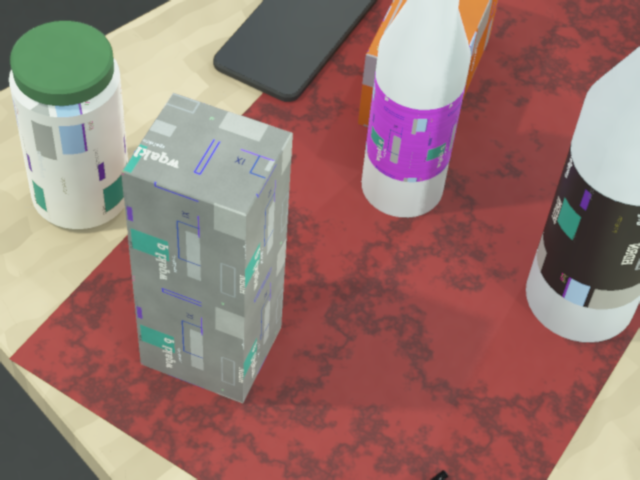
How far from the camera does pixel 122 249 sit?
0.917 metres

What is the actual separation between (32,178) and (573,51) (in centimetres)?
44.6

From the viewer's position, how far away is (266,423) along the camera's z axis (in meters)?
0.842

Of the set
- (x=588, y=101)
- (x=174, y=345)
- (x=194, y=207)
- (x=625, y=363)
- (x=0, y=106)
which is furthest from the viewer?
(x=0, y=106)

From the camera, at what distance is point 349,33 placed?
3.447ft

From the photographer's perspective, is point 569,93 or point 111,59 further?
point 569,93

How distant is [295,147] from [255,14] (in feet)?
0.446

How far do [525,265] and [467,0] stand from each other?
20.5 centimetres

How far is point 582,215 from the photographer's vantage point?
0.801 meters

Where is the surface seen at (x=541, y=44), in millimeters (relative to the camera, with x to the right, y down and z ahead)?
(179, -158, 1061)

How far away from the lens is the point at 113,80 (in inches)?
33.17

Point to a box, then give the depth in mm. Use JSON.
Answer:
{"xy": [208, 243], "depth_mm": 723}

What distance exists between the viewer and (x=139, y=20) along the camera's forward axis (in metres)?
1.053

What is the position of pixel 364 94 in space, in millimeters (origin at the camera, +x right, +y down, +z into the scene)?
(33, -107, 971)

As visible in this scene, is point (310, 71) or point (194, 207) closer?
point (194, 207)

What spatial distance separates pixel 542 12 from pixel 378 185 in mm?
256

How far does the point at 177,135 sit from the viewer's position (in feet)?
2.361

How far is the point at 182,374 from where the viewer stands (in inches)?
33.48
